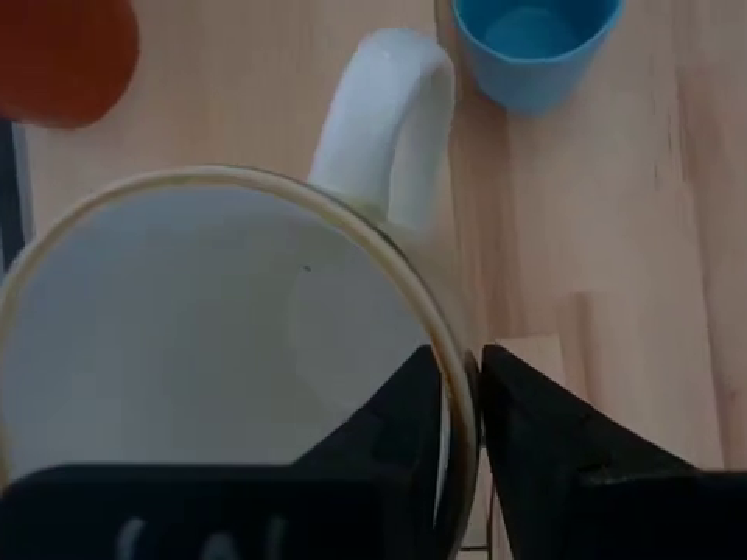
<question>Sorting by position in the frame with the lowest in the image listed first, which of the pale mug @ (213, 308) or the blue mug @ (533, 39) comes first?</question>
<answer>The pale mug</answer>
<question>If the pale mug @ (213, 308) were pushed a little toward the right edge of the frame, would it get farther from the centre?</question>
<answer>No</answer>
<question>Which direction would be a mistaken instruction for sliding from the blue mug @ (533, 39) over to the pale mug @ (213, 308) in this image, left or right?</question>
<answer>Right</answer>
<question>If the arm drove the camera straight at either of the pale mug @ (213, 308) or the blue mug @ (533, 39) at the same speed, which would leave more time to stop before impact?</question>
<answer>The blue mug</answer>
